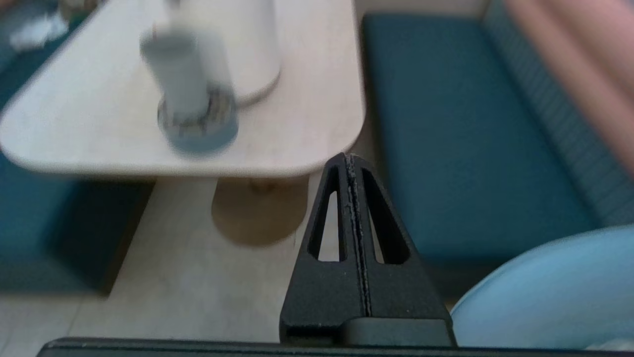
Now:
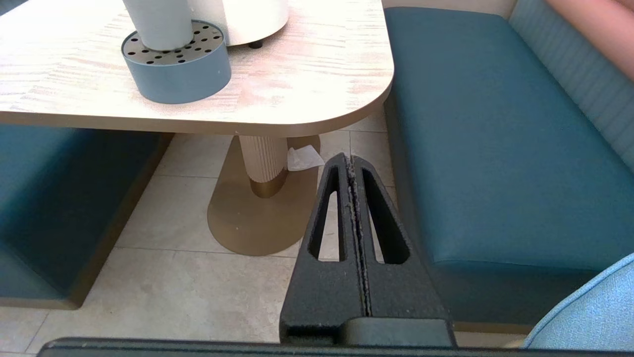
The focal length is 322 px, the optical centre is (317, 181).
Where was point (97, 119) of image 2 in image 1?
[140, 169]
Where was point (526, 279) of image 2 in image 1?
[477, 266]
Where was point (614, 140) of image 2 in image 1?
[557, 146]
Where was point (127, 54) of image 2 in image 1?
[161, 120]
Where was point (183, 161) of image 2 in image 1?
hidden
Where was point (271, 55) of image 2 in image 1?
[267, 104]
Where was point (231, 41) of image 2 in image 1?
[236, 95]
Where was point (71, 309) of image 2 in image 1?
[101, 299]
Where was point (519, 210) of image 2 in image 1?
[472, 212]
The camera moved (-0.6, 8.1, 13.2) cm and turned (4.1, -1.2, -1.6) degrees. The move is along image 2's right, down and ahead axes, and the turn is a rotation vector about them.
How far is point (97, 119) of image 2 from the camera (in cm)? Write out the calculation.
In image 1: (140, 169)
Lens distortion: small
Without the rotation = (140, 169) rotated by (-4.1, 1.2, 1.6) degrees = (149, 187)
Parallax in y = 187 - 119 = 68 px
Pixels from centre = 187 - 181 = 6 px
Depth = (focal length × move down - pixels from centre × move ahead) / parallax = (322 × 8.1 - 6 × 13.2) / 68 = (2608.2 - 79.2) / 68 = 2529 / 68 = 37.2 cm
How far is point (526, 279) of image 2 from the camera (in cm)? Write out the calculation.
In image 1: (477, 266)
Lens distortion: small
Without the rotation = (477, 266) rotated by (-4.1, 1.2, 1.6) degrees = (486, 297)
Parallax in x = 486 - 526 = -40 px
Pixels from centre = 486 - 317 = 169 px
Depth = (focal length × move right - pixels from centre × move ahead) / parallax = (322 × (-0.6) - 169 × 13.2) / (-40) = (-193.2 - 2230.8) / (-40) = -2424 / (-40) = 60.6 cm
